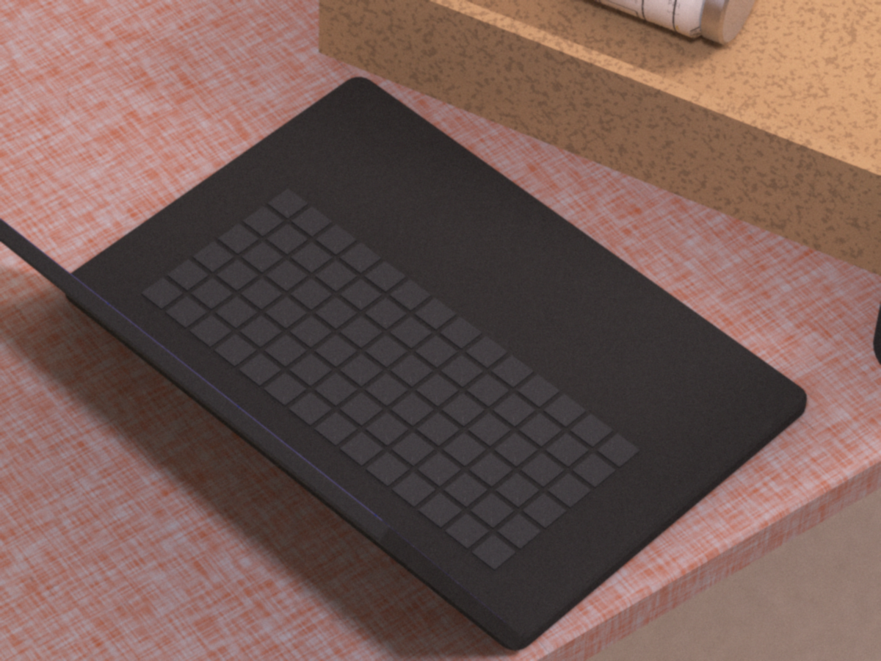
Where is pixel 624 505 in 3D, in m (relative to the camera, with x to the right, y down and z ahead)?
(0.095, 0.090, 1.764)

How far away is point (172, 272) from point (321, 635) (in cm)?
24.8

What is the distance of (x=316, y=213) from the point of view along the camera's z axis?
6.203 feet

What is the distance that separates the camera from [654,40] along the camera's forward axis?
2004 mm

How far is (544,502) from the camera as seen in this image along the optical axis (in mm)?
1762

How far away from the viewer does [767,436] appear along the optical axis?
180.1cm

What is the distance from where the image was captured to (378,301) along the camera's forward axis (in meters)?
1.851

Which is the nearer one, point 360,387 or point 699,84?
point 360,387

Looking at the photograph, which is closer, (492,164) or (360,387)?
(360,387)

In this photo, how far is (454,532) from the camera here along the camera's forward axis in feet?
5.735

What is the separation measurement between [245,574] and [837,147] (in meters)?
0.400

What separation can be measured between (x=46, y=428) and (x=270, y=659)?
191 millimetres

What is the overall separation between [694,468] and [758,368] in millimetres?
79

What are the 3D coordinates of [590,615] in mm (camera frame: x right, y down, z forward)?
(76, 144, 1732)

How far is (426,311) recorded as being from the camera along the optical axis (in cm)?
184.6

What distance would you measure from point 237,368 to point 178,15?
286mm

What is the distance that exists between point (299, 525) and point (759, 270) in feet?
1.018

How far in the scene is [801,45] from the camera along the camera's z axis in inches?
78.94

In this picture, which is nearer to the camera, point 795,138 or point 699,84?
point 795,138

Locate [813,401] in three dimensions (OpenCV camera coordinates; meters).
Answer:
(0.200, 0.038, 1.830)

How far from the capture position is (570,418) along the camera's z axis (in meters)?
1.800
